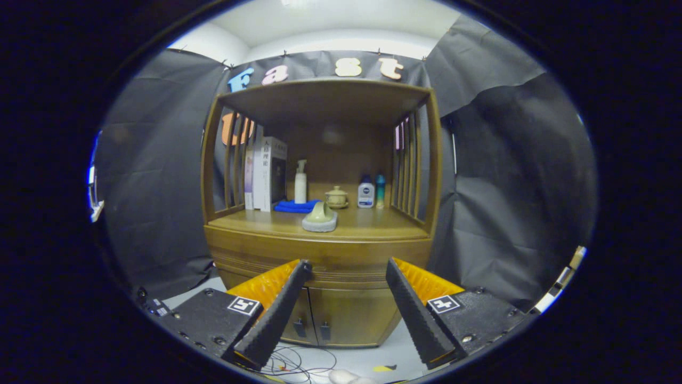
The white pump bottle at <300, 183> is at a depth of 0.620 m.
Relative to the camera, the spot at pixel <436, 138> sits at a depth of 0.296 m.
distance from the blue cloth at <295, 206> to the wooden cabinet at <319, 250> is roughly 0.247 m
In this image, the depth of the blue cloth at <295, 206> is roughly 0.527 m.
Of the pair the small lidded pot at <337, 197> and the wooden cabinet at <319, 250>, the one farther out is the small lidded pot.
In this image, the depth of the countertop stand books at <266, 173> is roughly 0.493 m.
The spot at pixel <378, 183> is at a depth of 0.647 m.
